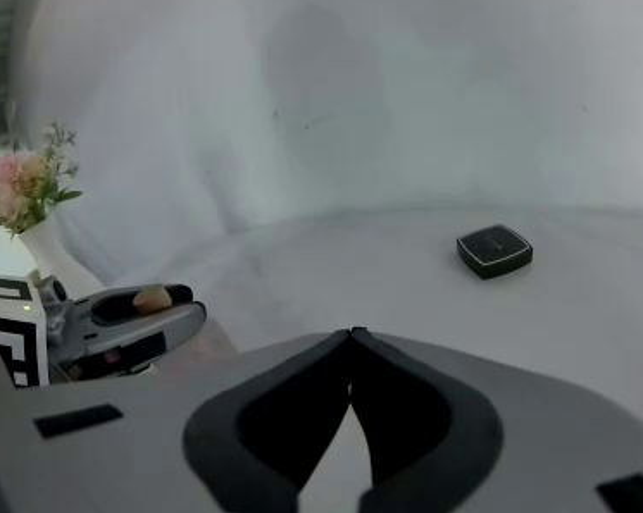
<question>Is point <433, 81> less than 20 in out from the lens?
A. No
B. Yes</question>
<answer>B.</answer>
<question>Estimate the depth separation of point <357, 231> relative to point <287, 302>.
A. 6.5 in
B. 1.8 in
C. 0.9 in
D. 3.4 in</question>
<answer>D.</answer>
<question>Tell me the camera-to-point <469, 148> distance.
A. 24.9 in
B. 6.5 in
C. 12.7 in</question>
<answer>C.</answer>
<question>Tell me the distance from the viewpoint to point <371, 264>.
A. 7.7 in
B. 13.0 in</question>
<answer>B.</answer>
